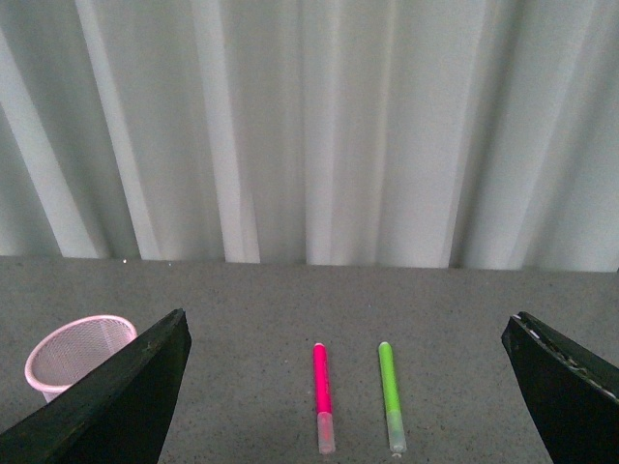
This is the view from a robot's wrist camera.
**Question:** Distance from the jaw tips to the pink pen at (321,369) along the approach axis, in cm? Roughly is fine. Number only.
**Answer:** 23

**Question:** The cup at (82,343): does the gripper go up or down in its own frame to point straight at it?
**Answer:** down

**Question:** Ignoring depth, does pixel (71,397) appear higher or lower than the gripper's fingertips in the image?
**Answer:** lower

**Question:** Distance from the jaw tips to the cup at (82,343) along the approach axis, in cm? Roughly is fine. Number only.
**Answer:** 19

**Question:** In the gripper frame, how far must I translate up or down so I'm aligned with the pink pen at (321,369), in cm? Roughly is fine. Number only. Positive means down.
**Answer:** 28

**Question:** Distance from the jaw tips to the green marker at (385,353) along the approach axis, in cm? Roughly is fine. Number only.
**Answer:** 26

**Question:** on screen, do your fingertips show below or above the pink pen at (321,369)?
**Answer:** above

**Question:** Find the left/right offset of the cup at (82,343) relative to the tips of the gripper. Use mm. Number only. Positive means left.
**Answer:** 230

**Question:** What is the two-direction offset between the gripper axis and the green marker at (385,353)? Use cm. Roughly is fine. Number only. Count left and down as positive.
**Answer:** [-8, 28]

